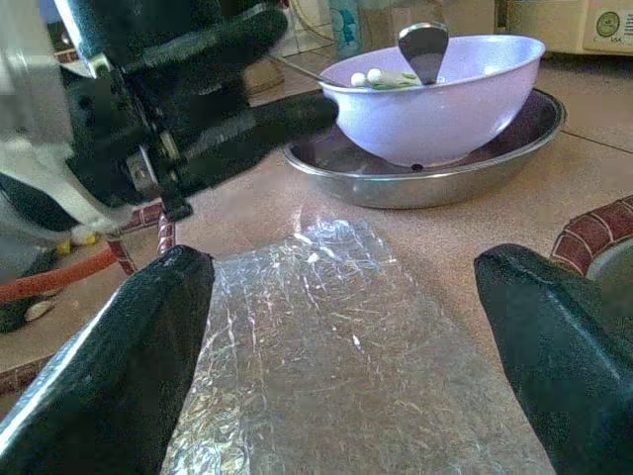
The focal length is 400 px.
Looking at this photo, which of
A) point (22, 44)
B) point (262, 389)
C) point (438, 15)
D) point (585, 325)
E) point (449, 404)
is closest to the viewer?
point (585, 325)

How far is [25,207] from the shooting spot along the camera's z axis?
162 millimetres

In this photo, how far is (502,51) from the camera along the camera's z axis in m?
0.278

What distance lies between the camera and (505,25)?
436 millimetres

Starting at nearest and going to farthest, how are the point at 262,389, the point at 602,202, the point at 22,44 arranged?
the point at 22,44, the point at 262,389, the point at 602,202

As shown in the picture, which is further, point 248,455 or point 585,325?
point 248,455

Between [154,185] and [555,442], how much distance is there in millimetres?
152

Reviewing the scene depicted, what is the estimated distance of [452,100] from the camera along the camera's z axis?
0.210 m

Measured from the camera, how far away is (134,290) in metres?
0.070

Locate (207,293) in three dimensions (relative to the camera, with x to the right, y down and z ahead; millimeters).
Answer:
(-26, 15, 96)

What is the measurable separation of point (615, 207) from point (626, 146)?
0.075 m

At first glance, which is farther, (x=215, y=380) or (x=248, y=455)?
(x=215, y=380)

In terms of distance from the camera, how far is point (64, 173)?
14.7cm

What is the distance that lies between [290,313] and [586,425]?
13.8 centimetres

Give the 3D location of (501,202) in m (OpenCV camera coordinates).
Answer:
(0.107, -0.017, 0.226)

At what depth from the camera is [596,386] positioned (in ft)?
0.189

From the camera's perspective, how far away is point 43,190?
0.151 metres

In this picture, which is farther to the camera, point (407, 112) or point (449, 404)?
point (407, 112)

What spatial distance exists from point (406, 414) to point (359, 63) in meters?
0.262

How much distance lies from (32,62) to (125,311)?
8.8 cm

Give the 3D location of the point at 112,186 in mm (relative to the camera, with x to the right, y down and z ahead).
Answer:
(-81, -18, 160)

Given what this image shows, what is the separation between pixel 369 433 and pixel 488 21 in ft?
1.299

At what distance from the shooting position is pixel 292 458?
12.9cm
